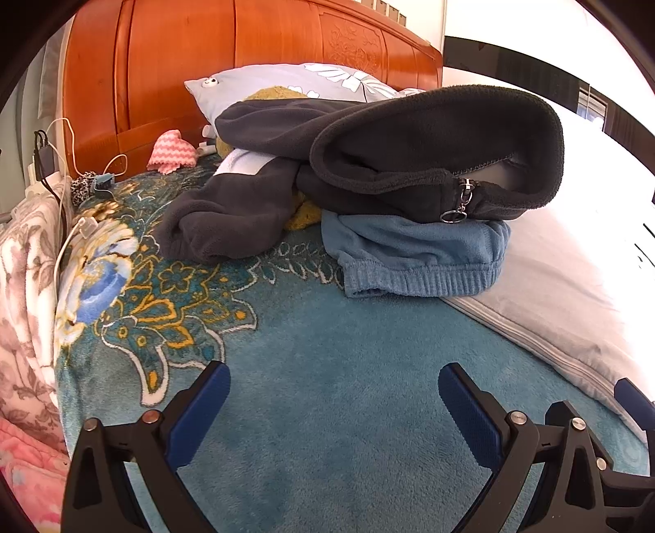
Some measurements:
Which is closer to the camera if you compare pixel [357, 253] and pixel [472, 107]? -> pixel [472, 107]
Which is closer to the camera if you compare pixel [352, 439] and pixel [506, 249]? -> pixel [352, 439]
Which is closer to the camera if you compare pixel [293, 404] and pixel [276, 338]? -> pixel [293, 404]
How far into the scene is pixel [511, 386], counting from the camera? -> approximately 13.0 cm
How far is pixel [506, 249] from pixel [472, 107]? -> approximately 18.5 cm
